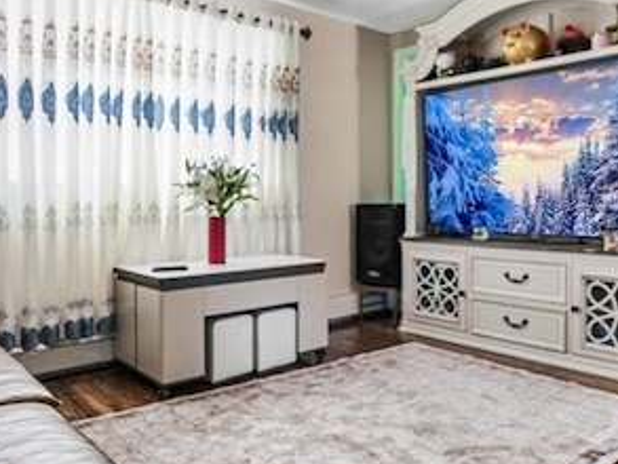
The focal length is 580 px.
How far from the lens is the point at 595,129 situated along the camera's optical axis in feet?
11.8

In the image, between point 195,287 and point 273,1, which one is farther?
point 273,1

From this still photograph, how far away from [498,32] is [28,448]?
4138 mm

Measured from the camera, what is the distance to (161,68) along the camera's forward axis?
12.3 feet

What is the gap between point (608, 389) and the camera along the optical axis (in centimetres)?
324

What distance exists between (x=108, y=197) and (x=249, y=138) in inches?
44.1

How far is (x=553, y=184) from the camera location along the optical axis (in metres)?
3.81

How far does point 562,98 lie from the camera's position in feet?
12.2

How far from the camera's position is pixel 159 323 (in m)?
3.18

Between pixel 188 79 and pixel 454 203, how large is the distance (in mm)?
2167

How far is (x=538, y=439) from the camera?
258cm

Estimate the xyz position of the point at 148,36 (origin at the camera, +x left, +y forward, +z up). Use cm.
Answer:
(102, 366, 126)

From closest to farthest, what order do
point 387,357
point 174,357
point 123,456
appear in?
point 123,456 < point 174,357 < point 387,357

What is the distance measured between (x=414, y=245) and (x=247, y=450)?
7.93 ft

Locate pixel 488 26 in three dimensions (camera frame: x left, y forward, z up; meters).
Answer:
(-1.42, 4.40, 1.63)

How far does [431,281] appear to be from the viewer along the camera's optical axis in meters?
4.44

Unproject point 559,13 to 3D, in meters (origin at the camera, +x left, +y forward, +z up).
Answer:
(-1.79, 3.94, 1.56)

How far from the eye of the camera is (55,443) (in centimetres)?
154

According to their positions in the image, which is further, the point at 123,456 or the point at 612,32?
the point at 612,32

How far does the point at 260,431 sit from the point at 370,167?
3.04 m

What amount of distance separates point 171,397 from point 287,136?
83.5 inches

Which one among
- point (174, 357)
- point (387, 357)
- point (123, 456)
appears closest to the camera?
point (123, 456)

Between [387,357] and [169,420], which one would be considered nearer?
[169,420]
